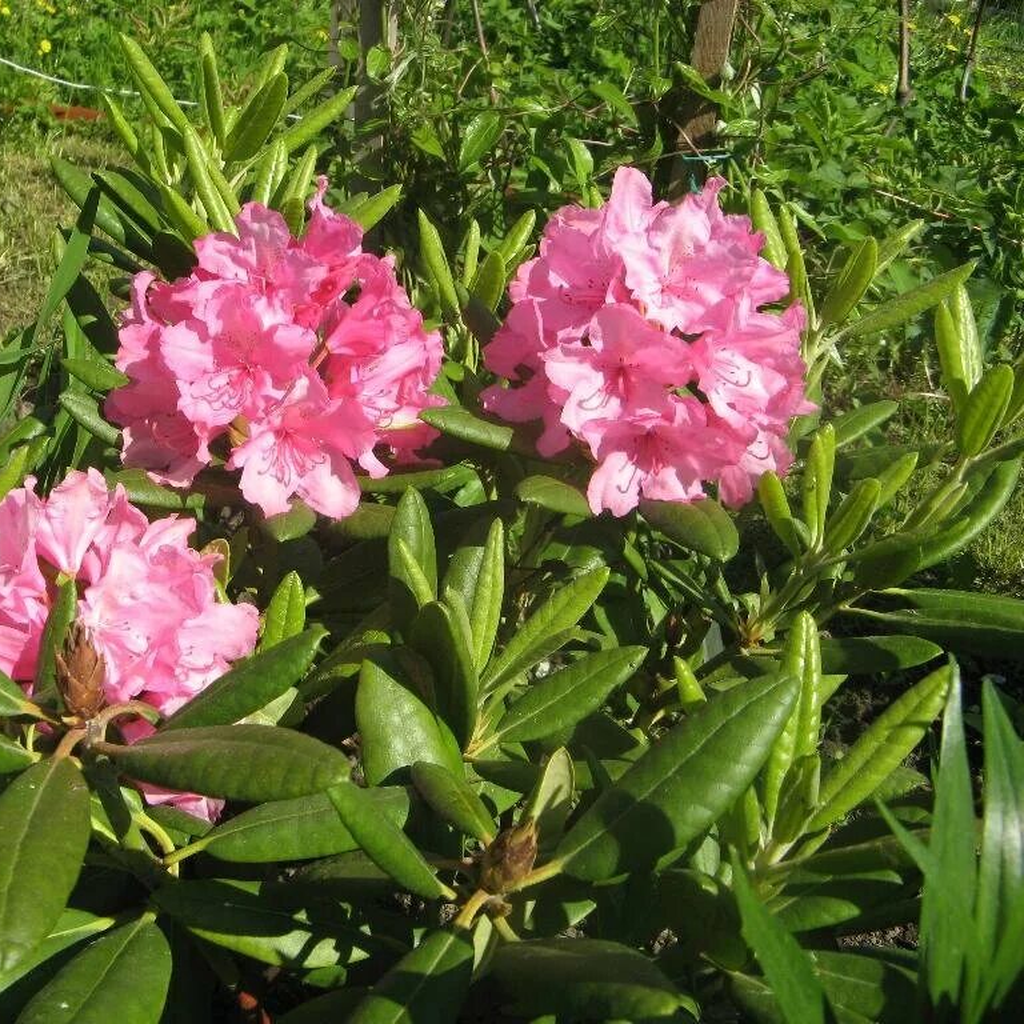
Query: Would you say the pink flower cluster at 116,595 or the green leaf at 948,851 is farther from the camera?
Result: The pink flower cluster
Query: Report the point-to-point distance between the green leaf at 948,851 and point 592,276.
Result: 39.2 centimetres
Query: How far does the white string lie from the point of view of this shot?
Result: 344.8 centimetres
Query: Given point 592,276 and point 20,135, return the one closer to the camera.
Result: Point 592,276
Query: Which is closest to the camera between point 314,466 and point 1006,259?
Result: Point 314,466
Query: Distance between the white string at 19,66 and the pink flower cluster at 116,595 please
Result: 265.6 centimetres
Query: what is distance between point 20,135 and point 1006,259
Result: 173.2 centimetres
